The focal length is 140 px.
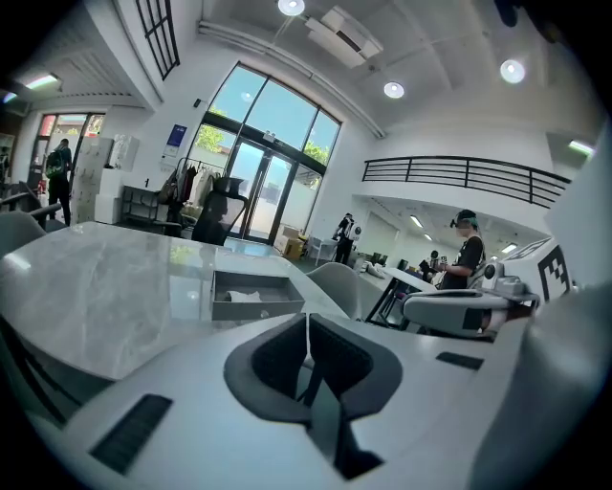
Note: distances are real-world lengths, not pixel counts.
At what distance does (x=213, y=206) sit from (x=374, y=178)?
4673mm

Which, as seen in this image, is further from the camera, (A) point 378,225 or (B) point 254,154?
(A) point 378,225

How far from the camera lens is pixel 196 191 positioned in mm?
2387

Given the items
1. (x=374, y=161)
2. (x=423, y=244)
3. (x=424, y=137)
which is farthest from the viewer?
(x=423, y=244)

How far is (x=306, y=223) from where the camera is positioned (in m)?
4.414

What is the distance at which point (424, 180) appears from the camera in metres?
2.942

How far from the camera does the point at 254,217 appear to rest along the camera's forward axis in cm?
365.2

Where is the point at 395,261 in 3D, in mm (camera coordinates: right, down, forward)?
(3864, 771, 5690)

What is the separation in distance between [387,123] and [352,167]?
224.2 cm

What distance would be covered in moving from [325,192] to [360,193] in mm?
1278

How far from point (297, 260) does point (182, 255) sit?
310.0 centimetres

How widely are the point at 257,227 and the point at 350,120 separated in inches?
177.54

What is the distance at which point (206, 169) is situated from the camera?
2340 mm

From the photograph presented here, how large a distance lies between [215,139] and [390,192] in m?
4.704

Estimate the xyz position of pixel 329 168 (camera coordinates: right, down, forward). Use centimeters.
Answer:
(68.1, -224.4, 399.5)

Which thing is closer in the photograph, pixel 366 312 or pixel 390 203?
pixel 366 312

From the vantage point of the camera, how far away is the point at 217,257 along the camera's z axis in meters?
0.411

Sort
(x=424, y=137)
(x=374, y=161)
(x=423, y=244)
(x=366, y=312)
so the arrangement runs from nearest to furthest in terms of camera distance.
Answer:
(x=366, y=312) → (x=424, y=137) → (x=374, y=161) → (x=423, y=244)

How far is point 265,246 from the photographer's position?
3.778m

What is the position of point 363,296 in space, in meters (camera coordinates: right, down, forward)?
(1.270, 1.159, 2.981)

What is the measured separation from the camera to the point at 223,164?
282.9 cm

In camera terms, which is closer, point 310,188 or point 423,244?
point 310,188

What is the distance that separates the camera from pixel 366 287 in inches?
144.30
